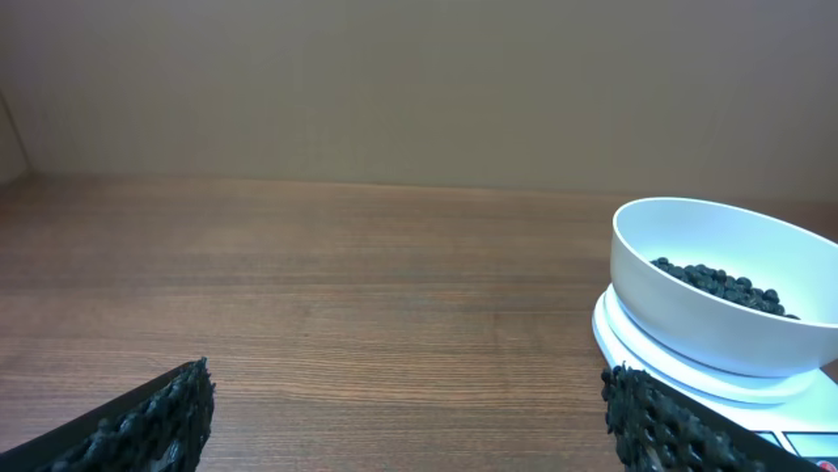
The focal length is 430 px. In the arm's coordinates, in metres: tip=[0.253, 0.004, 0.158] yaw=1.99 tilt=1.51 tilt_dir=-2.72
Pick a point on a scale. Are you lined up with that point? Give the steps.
Scale: pixel (783, 408)
Spot straight below the gripper: below the picture
Offset right in the picture: about 0.246 m
Offset up in the picture: about 0.119 m
Picture right, in the arm's axes = (cos(yaw), sin(yaw)) = (cos(1.99), sin(1.99)) = (-0.407, 0.913)
Picture up, in the arm's axes = (-sin(yaw), cos(yaw)) = (-0.913, -0.407)
Move = offset right * picture right + offset up * picture up = 0.246 * (-0.407, 0.913) + 0.119 * (-0.913, -0.407) = (-0.209, 0.176) m
Target = tip + move = (0.253, 0.004) + (-0.209, 0.176) = (0.044, 0.180) m
Length of the move = sqrt((-0.209)^2 + 0.176^2) = 0.273 m
Lined up (within 0.02 m)? 0.273 >= 0.02, so no
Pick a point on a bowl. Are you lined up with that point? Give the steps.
Bowl: pixel (754, 342)
Spot straight below the gripper: below the picture
Offset right in the picture: about 0.199 m
Offset up in the picture: about 0.116 m
Picture right, in the arm's axes = (cos(yaw), sin(yaw)) = (cos(1.99), sin(1.99)) = (-0.407, 0.913)
Picture up, in the arm's axes = (-sin(yaw), cos(yaw)) = (-0.913, -0.407)
Move = offset right * picture right + offset up * picture up = 0.199 * (-0.407, 0.913) + 0.116 * (-0.913, -0.407) = (-0.187, 0.134) m
Target = tip + move = (0.253, 0.004) + (-0.187, 0.134) = (0.066, 0.138) m
Length of the move = sqrt((-0.187)^2 + 0.134^2) = 0.230 m
Lined up (within 0.02 m)? 0.230 >= 0.02, so no
